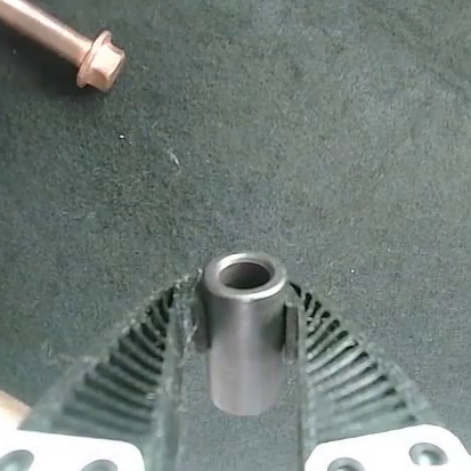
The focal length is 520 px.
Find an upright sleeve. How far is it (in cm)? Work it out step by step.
Location: (245, 356)
Endpoints: (245, 252), (245, 415)
Apparent span = 415 - 252 = 163 px
Actual span ~ 4.1 cm
Distance from the camera = focal length * actual span / apparent span = 520 * 4.1 / 163 = 13.1 cm
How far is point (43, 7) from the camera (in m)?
0.180
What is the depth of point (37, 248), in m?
0.181
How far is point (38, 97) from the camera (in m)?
0.180
